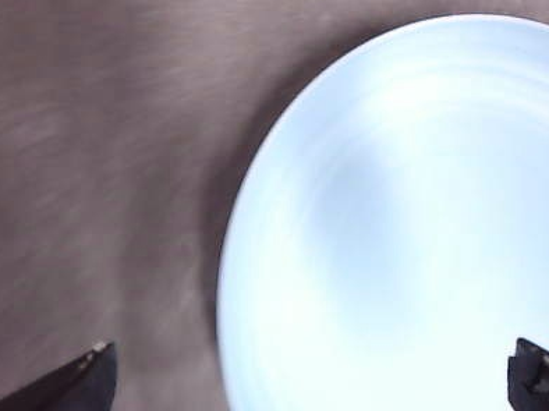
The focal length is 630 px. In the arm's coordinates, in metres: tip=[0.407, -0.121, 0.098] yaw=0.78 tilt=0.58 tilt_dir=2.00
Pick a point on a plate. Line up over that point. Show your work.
Plate: pixel (485, 304)
Where the gripper would land: (259, 358)
Offset right in the image ≈ 0.088 m
Offset up in the image ≈ 0.020 m
Image right, in the arm's axes = (cos(yaw), sin(yaw)) = (cos(0.78), sin(0.78)) = (0.711, 0.703)
Image up, in the arm's axes = (-sin(yaw), cos(yaw)) = (-0.703, 0.711)
Move = offset right * image right + offset up * image up = 0.088 * (0.711, 0.703) + 0.020 * (-0.703, 0.711) = (0.049, 0.076) m
Goal = tip + move = (0.407, -0.121) + (0.049, 0.076) = (0.456, -0.045) m
Length of the move = sqrt(0.049^2 + 0.076^2) = 0.090 m
Lined up before the move (within 0.02 m)? 0.090 >= 0.02, so no
